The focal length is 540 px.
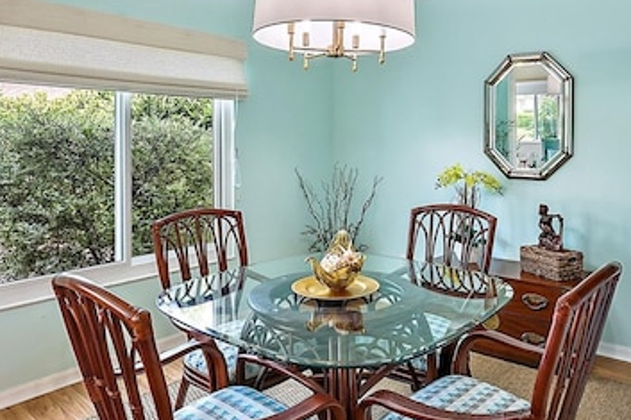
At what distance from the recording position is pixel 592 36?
9.91 ft

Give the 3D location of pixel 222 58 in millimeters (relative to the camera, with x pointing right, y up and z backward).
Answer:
(-603, 1009, -3527)

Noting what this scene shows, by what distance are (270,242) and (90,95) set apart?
63.6 inches

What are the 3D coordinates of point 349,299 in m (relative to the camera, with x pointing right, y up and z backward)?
(0.13, -0.33, -2.05)

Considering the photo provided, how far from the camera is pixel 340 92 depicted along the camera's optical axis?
437 cm

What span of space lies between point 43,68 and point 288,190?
190 cm

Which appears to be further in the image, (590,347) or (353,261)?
(353,261)

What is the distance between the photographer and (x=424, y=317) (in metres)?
1.87

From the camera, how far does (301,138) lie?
4.21 m

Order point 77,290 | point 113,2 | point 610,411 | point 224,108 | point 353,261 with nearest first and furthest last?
point 77,290, point 353,261, point 610,411, point 113,2, point 224,108

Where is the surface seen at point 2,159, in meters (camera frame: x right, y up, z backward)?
(-1.56, 0.27, -2.85)

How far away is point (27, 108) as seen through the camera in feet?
9.53

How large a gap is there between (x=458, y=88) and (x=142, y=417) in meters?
3.02

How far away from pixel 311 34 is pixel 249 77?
5.21 feet

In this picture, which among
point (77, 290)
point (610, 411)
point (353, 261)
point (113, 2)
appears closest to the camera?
point (77, 290)

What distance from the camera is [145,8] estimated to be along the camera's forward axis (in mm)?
3157

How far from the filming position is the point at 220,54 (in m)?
3.50

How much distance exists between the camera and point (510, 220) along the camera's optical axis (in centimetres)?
351

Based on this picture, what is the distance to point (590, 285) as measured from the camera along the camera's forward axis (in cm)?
129

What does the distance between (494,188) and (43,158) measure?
2.63 m

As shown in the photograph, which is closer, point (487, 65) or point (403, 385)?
point (403, 385)

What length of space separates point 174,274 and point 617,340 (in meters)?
2.77

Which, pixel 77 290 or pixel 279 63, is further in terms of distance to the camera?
pixel 279 63
